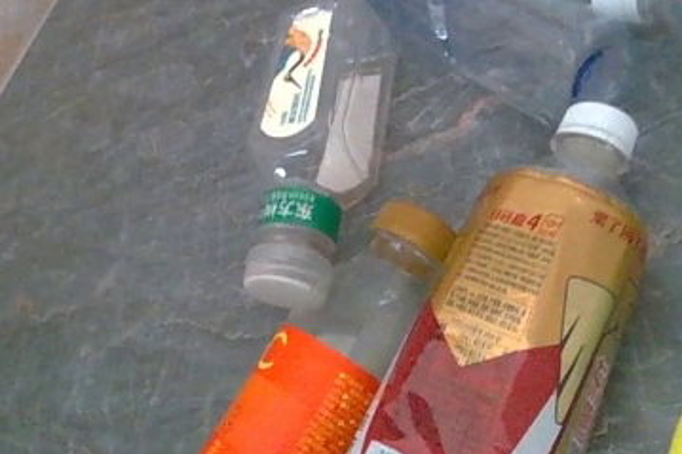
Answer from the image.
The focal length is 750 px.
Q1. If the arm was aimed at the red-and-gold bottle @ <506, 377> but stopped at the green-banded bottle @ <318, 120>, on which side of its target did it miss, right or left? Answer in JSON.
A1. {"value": "left"}

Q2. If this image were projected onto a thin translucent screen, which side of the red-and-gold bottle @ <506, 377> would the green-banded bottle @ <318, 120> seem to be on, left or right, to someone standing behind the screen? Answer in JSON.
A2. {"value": "right"}

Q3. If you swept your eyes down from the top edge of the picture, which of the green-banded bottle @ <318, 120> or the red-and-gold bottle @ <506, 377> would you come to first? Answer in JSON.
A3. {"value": "the green-banded bottle"}

